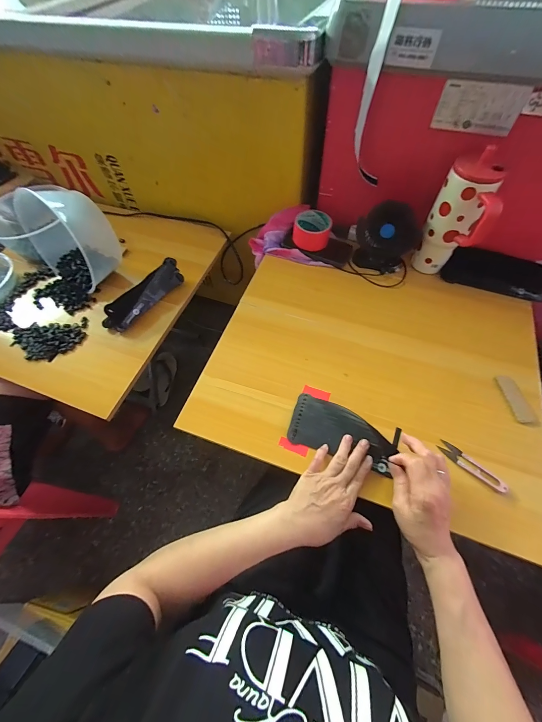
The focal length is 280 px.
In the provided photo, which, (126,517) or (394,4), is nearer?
(394,4)

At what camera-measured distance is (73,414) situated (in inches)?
41.86

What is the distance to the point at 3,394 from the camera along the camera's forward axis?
0.662 m

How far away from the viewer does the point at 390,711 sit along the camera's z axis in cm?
23.2

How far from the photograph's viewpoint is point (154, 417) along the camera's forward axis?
1079mm

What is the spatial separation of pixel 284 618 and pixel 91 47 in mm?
1083

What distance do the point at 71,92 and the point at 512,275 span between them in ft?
4.003

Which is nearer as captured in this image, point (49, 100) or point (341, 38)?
point (341, 38)

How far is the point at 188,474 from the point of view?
987mm

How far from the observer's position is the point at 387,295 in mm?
646

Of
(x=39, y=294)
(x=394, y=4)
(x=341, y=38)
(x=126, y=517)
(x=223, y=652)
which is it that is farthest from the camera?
(x=126, y=517)

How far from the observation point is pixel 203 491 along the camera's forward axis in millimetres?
960

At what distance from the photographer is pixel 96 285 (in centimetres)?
68.6

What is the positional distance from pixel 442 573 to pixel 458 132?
0.699 m

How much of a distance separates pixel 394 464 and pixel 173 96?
994 millimetres

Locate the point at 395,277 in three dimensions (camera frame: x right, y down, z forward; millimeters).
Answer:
(288, -194, 654)

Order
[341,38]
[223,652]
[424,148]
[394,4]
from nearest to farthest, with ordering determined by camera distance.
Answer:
[223,652], [394,4], [341,38], [424,148]

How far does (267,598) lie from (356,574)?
0.162 meters

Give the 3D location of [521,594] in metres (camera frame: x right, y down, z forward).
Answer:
(0.705, 0.657, 0.796)

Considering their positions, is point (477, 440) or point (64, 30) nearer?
point (477, 440)

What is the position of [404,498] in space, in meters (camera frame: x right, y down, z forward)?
(0.181, 0.186, 0.382)

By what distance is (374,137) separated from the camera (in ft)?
1.968

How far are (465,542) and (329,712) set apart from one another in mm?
977
